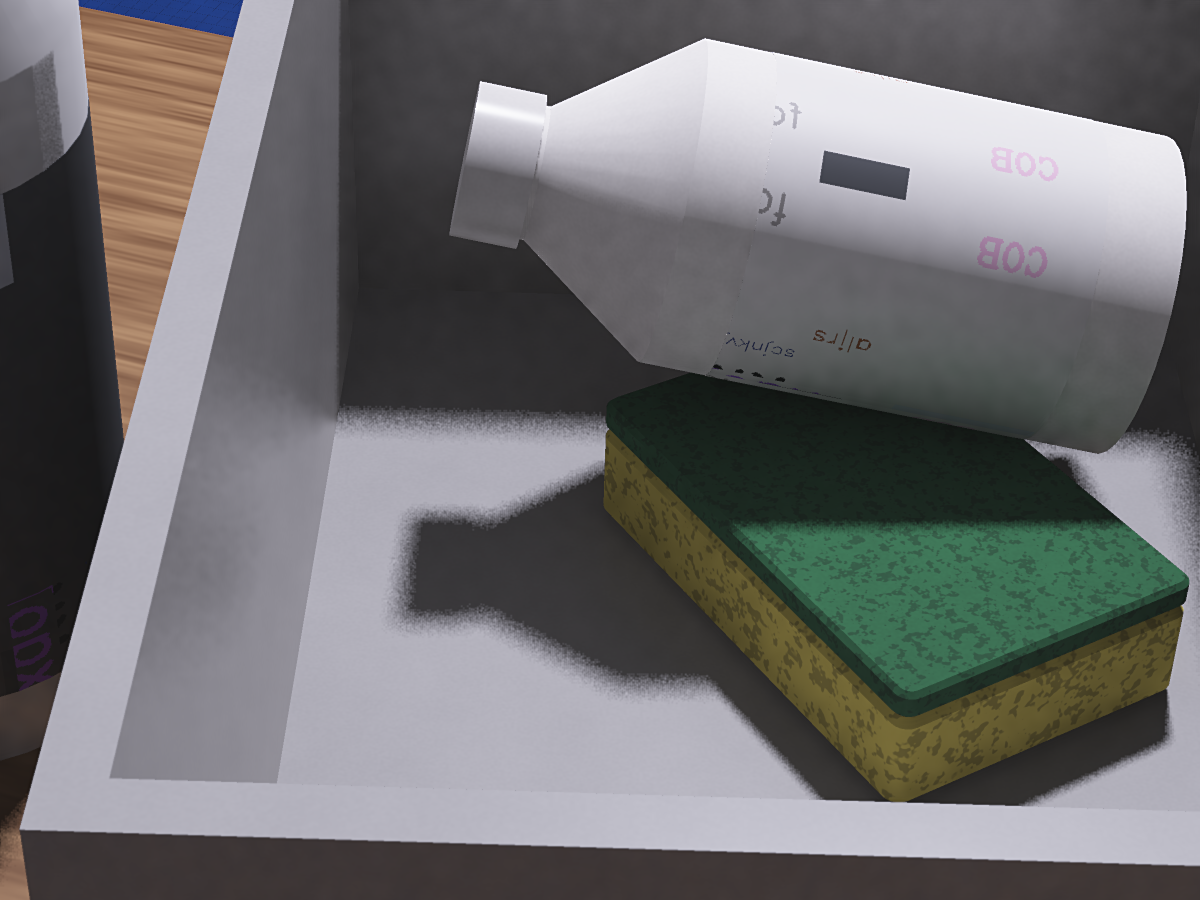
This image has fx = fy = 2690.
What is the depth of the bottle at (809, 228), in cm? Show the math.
Real size ≈ 13.4 cm
Endpoints: (463, 157), (1173, 303)
Size in the image = √((1173 − 463)² + (303 − 157)²) = 725 px
Distance from the camera = focal length × real size ÷ size in the image = 2690 × 13.4 ÷ 725 = 49.7 cm
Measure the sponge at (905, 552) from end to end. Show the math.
Real size ≈ 9.7 cm
Endpoints: (741, 383), (1074, 727)
Size in the image = √((1074 − 741)² + (727 − 383)²) = 479 px
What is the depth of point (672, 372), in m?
0.59
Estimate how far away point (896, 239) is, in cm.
49.0
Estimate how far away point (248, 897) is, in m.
0.31
